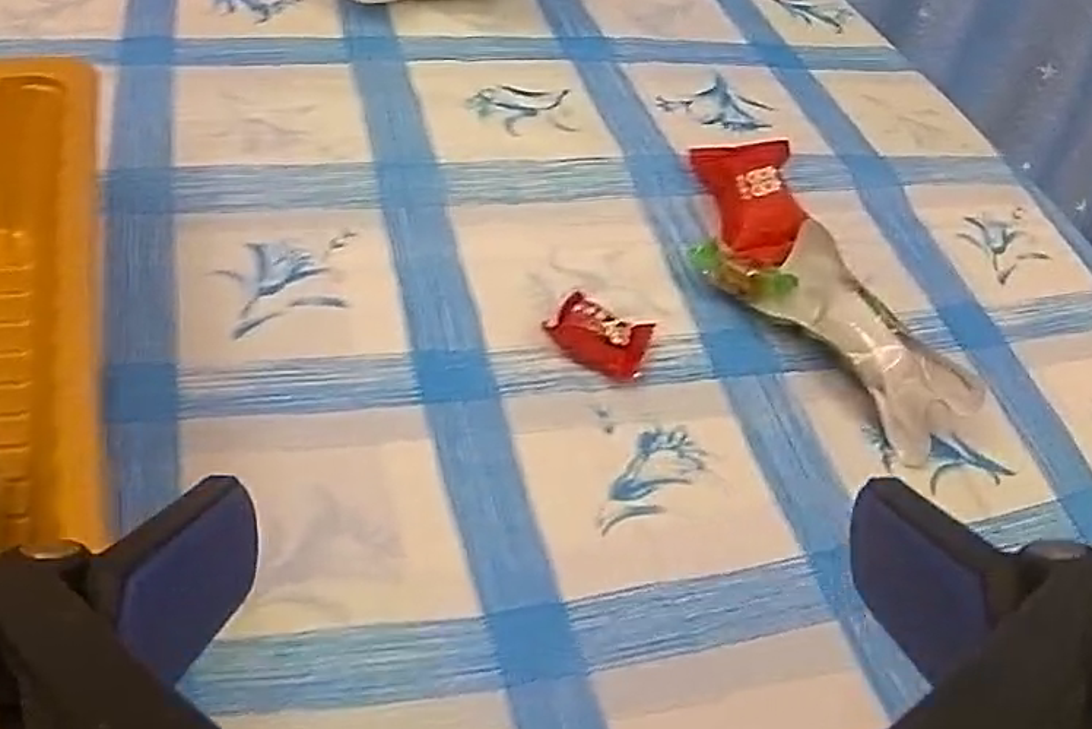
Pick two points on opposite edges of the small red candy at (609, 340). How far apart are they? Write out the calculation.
Physical size ≈ 4.0 cm
Edge pixels: (551, 315), (646, 357)
Apparent size = √((646 - 551)² + (357 - 315)²) = 104 px
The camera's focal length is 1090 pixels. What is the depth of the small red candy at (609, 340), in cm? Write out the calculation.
Distance = focal length × physical size / apparent size = 1090 × 4.0 / 104 = 41.9 cm
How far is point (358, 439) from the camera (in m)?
0.370
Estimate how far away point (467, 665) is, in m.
0.310
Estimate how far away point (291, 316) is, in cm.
40.8
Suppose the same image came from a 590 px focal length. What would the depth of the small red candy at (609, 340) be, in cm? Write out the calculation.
Distance = focal length × physical size / apparent size = 590 × 4.0 / 104 = 22.7 cm
